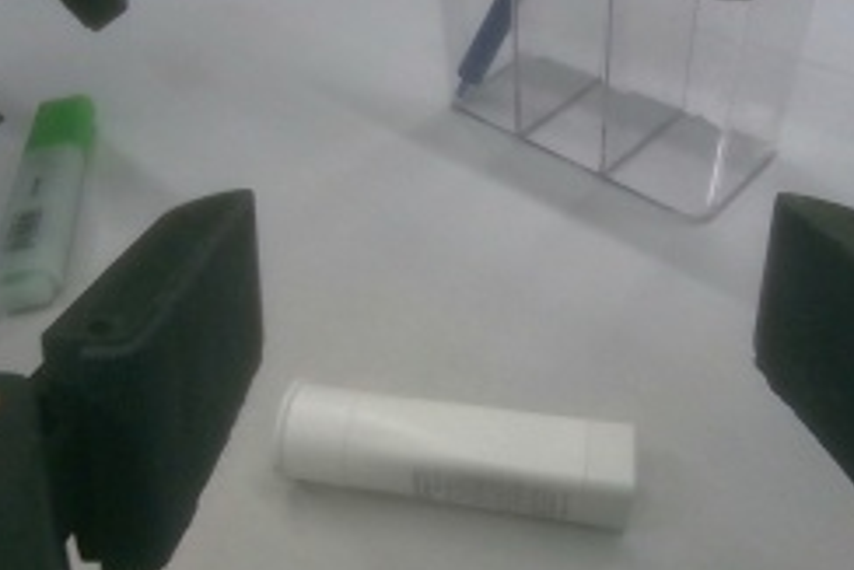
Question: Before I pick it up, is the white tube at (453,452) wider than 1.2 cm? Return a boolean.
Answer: True

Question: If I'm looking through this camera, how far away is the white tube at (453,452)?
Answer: About 183 mm

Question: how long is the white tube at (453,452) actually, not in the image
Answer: About 87 mm

